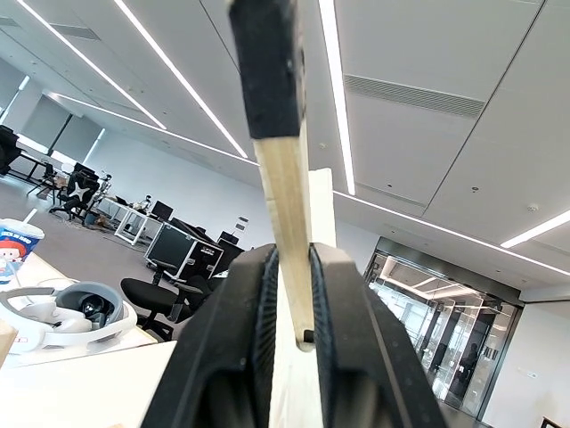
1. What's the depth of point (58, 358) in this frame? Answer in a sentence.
That's 515 mm.
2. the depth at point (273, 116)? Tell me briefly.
Roughly 69 mm from the viewpoint.
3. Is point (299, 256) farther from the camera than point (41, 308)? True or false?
False.
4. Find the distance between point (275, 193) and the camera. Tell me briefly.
Depth: 83 mm.
